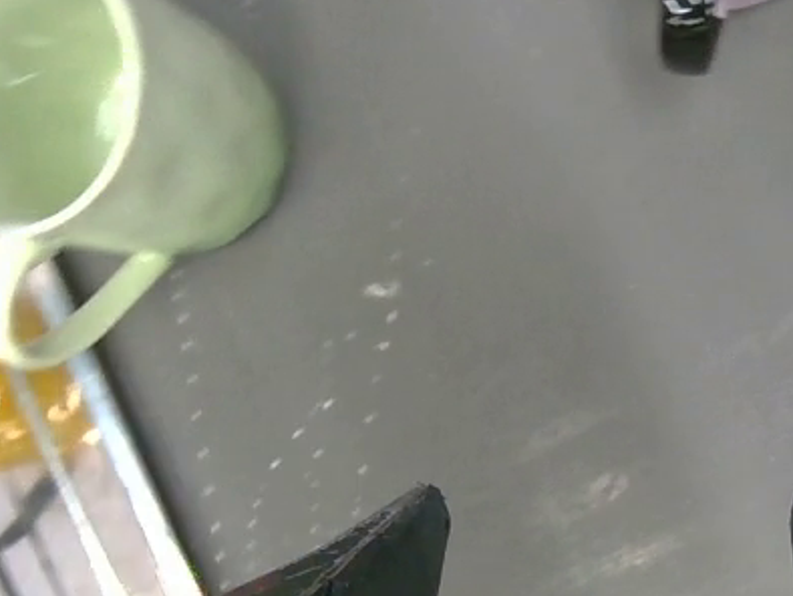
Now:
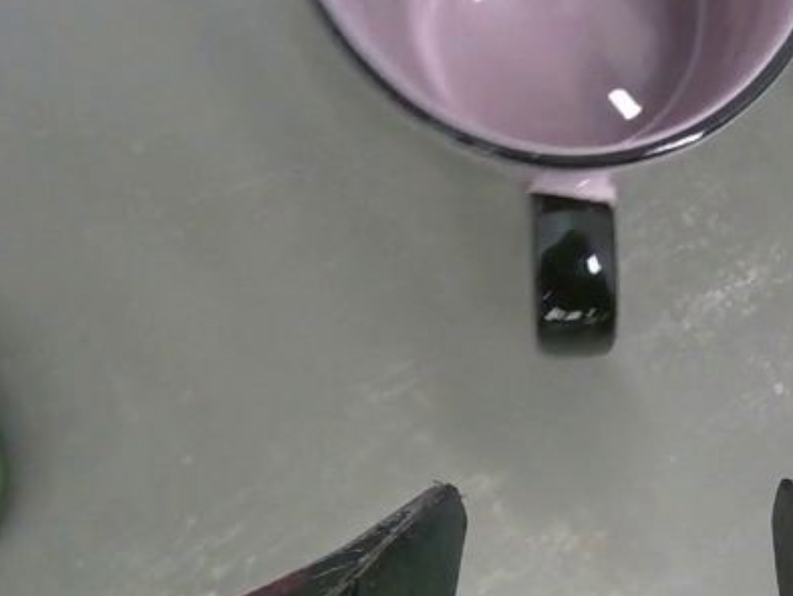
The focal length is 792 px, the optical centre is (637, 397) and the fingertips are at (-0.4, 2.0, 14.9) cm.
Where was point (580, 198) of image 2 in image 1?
out of view
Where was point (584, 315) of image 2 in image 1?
[698, 22]
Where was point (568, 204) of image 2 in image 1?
out of view
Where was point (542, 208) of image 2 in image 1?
out of view
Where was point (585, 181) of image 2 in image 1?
out of view
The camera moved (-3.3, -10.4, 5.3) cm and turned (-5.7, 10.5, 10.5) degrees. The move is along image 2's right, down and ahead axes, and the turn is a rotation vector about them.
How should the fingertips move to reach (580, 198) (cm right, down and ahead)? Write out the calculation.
Same point in image 1: out of view, so can't triangulate
Estimated depth ≈ 13.8 cm
Right of the camera = (x - centre x) · depth / focal length = (580 - 637) · 13.8 / 792 = -1.0 cm
Down from the camera = (y - centre y) · depth / focal length = (198 - 397) · 13.8 / 792 = -3.5 cm
Offset = (right, down, depth) - fingertips = (-1.0, -3.5, 13.8) - (-0.4, 2.0, 14.9) = (-0.6, -5.5, -1.1) cm
Would the fingertips close on that exact spot? no
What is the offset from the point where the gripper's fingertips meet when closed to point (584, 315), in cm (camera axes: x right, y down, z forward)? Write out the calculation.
Same point in image 1: (698, 22)
Lens distortion: small
Without the rotation = (698, 22) rotated by (5.7, -10.5, -10.5) degrees = (471, -76)
Parallax in y = -76 - 315 = -391 px
Pixels from centre = -76 - 397 = -473 px
Depth = (focal length · move down - pixels from centre · move ahead) / parallax = (792 · (-10.4) - (-473) · 5.3) / (-391) = (-8236.8 - (-2506.9)) / (-391) = -5729.9 / (-391) = 14.7 cm
Right of the camera = (x - centre x) · depth / focal length = (584 - 637) · 14.7 / 792 = -1.0 cm
Down from the camera = (y - centre y) · depth / focal length = (315 - 397) · 14.7 / 792 = -1.5 cm
Offset = (right, down, depth) - fingertips = (-1.0, -1.5, 14.7) - (-0.4, 2.0, 14.9) = (-0.6, -3.5, -0.2) cm
Would the fingertips close on that exact spot? no
